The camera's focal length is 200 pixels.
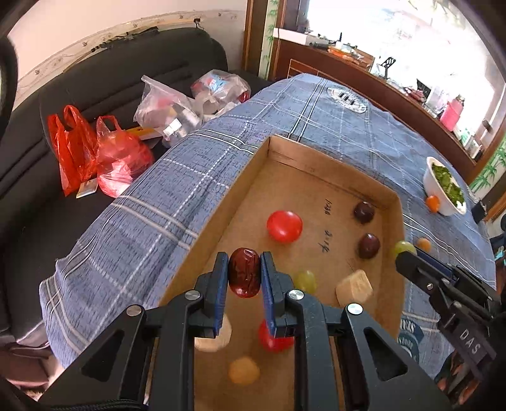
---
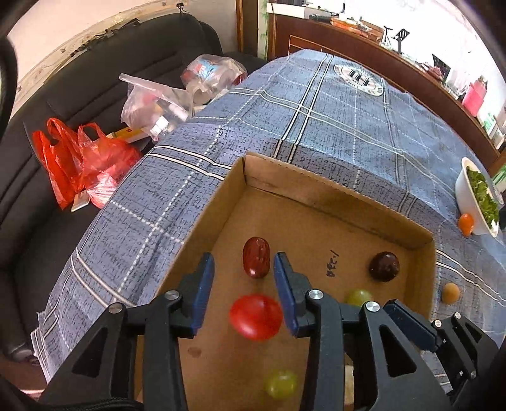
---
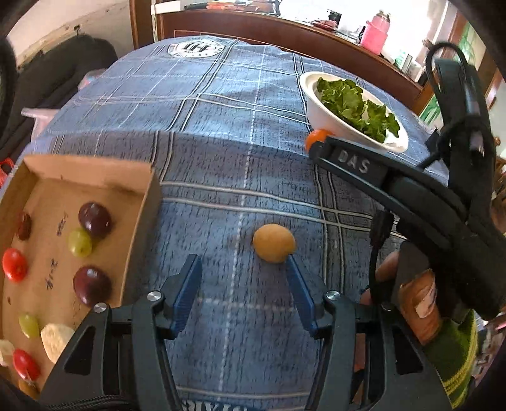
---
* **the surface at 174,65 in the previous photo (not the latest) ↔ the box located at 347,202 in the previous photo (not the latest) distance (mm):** 960
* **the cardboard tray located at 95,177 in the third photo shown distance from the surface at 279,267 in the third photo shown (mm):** 168
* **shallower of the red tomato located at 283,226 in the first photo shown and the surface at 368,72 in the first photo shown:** red tomato located at 283,226 in the first photo shown
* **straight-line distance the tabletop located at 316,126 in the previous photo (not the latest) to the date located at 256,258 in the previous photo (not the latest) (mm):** 191
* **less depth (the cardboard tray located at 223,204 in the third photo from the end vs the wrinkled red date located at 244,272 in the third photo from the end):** wrinkled red date
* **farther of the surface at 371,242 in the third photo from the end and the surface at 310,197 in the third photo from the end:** surface at 310,197 in the third photo from the end
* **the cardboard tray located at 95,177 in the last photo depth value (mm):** 130
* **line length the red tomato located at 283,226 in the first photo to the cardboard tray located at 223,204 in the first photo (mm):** 59
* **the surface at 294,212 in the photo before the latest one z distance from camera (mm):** 169
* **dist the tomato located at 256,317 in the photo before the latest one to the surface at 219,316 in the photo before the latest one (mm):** 38
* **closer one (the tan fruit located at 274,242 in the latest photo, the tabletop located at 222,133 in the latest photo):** tan fruit
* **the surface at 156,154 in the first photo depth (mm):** 686
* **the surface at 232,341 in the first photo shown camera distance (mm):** 137
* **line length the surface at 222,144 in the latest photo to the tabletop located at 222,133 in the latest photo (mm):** 18
